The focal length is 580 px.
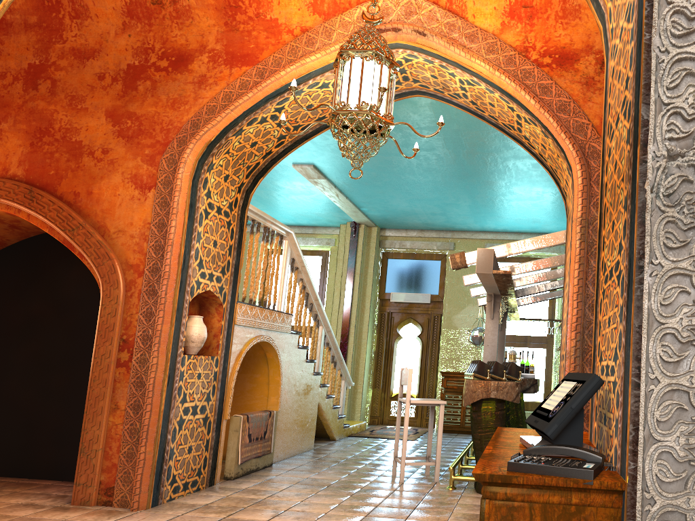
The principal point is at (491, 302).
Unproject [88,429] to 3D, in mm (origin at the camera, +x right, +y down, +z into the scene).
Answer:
(-3517, 1130, 5133)

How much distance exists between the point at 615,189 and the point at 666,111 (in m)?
0.62

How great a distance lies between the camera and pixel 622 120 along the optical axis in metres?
2.26

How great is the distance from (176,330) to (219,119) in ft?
6.51

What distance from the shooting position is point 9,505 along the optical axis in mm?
4963

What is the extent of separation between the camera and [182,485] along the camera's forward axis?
5.56 m

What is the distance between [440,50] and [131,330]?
12.4 feet

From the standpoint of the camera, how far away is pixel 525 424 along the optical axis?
35.3ft

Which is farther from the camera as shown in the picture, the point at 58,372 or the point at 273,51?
the point at 58,372

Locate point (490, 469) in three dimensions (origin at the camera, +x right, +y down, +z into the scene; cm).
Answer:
(2, 53, 183)

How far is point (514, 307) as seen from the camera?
9.00 m

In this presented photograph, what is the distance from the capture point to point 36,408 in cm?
607

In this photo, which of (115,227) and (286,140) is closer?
(115,227)

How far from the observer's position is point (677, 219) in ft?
5.60

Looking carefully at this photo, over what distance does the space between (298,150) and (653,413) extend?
26.6 feet

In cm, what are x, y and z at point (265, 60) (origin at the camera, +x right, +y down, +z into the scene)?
(-213, -228, 545)

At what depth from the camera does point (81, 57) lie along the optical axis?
18.4ft

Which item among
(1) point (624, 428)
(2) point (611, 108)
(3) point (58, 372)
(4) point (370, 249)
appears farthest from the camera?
(4) point (370, 249)

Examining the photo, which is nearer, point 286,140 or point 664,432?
point 664,432

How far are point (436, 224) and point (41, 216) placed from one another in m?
7.88

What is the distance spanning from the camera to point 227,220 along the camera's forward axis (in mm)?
6094

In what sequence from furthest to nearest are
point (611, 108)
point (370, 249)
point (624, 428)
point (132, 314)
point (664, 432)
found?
1. point (370, 249)
2. point (132, 314)
3. point (611, 108)
4. point (624, 428)
5. point (664, 432)

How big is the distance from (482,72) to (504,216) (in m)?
6.37
